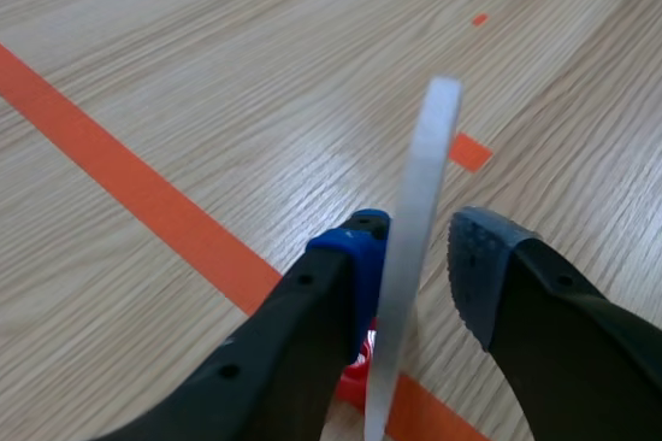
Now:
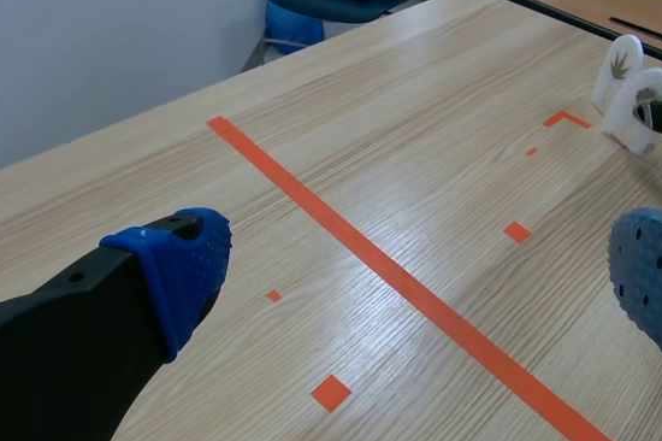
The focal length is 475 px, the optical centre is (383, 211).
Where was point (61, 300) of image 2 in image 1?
on the gripper
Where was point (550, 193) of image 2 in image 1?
[517, 82]
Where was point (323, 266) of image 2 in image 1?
[63, 255]
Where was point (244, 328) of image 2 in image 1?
out of view
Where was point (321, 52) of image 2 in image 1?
out of view
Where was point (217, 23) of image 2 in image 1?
out of view
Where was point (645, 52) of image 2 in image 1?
out of view
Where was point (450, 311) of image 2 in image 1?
hidden
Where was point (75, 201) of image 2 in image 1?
out of view
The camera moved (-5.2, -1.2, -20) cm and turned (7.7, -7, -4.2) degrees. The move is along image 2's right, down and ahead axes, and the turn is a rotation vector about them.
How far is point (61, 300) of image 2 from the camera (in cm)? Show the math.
In image 1: it moves with the camera, so can't triangulate
Estimated depth ≈ 6.9 cm
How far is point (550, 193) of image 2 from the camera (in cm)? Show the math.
In image 1: (517, 82)
Lens distortion: small
Without the rotation = (517, 82) rotated by (-7.7, 7, 4.2) degrees = (585, 157)
Parallax in y = 157 − 193 = -36 px
Pixels from centre = 157 − 211 = -54 px
Depth = (focal length × move down − pixels from centre × move ahead) ÷ parallax = (475 × (-1.2) − (-54) × (-20)) ÷ (-36) = (-570 − 1080) ÷ (-36) = -1650 ÷ (-36) = 45.8 cm
